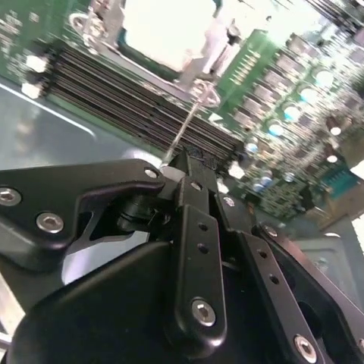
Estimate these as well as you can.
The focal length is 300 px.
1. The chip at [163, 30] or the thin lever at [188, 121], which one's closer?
The chip is nearer.
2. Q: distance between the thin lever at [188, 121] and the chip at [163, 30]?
My estimate is 6cm.
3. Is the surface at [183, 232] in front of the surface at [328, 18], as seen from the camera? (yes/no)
yes
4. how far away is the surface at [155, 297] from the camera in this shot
Somewhere near 7cm.
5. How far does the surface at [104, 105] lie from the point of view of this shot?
Its depth is about 21cm.
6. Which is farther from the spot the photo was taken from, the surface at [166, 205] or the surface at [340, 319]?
My answer is the surface at [166, 205].
